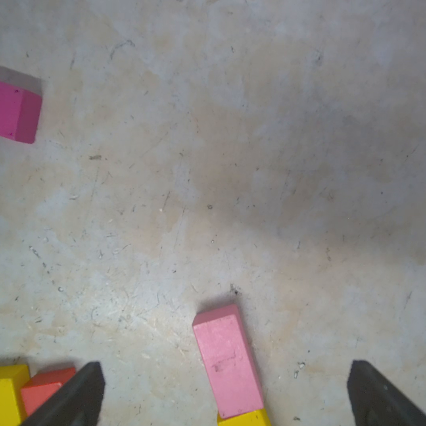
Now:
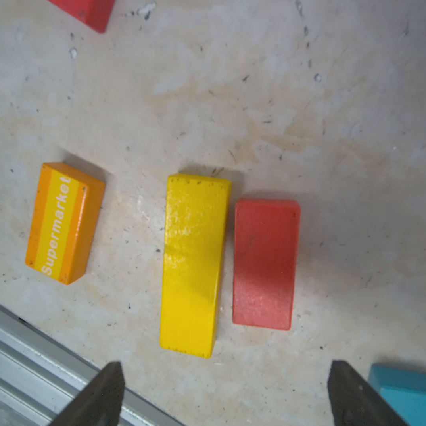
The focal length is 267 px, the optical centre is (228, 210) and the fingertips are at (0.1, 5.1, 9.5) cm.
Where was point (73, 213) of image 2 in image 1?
out of view
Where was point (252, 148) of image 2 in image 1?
[34, 339]
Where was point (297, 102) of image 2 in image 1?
[53, 306]
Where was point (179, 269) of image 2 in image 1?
out of view
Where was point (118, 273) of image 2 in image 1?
out of view
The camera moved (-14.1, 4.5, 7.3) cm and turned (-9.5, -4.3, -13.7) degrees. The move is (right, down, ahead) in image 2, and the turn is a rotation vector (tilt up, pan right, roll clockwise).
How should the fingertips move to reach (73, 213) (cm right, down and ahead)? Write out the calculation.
Same point in image 1: out of view, so can't triangulate
Depth ≈ 13.5 cm
Right of the camera = (x - centre x) · depth / focal length = (73 - 228) · 13.5 / 267 = -7.8 cm
Down from the camera = (y - centre y) · depth / focal length = (213 - 210) · 13.5 / 267 = 0.2 cm
Offset = (right, down, depth) - fingertips = (-7.8, 0.2, 13.5) - (0.1, 5.1, 9.5) = (-7.9, -4.9, 4.0) cm
Between the fingers? no
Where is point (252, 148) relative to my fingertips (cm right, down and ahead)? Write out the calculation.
Same point in image 1: (34, 339)
Lens distortion: small
With the camera's turn undone = (34, 339) rotated by (9.5, 4.3, 13.7) degrees = (54, 242)
Shift in x = 54 - 252 = -198 px
Pixels from centre = 54 - 228 = -174 px
Depth = (focal length · move right - pixels from centre · move ahead) / shift = (267 · (-14.1) - (-174) · 7.3) / (-198) = (-3764.7 - (-1270.2)) / (-198) = -2494.5 / (-198) = 12.6 cm
Right of the camera ≈ 1.1 cm
Down from the camera ≈ -2.7 cm
Offset = (right, down, depth) - fingertips = (1.1, -2.7, 12.6) - (0.1, 5.1, 9.5) = (1.0, -7.8, 3.1) cm
Between the fingers? no
